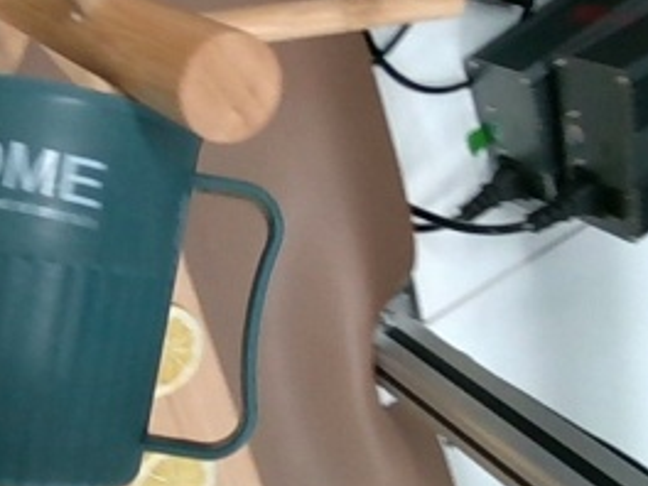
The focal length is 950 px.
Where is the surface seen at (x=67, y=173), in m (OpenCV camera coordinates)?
(-0.060, -0.016, 0.217)

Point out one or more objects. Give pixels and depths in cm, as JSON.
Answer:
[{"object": "dark teal cup", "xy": [40, 300], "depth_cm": 21.8}]

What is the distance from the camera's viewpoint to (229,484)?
63.1cm

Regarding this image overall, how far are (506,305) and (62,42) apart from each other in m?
0.557

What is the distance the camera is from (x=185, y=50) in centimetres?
20.8

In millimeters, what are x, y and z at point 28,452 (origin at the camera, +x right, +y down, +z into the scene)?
(-70, 49, 218)

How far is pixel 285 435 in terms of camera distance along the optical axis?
0.648m

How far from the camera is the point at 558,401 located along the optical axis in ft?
2.773

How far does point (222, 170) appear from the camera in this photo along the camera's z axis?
1.822 ft

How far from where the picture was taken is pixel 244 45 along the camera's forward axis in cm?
21.1

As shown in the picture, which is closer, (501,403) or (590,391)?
(501,403)

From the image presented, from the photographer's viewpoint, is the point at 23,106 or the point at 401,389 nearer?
the point at 23,106

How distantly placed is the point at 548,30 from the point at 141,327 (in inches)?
18.14

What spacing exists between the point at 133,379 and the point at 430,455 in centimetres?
54.7

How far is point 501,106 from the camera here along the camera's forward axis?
64.2 centimetres

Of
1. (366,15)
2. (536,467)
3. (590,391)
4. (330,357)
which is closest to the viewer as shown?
(366,15)

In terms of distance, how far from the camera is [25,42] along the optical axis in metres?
0.455

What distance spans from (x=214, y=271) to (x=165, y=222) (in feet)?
1.082
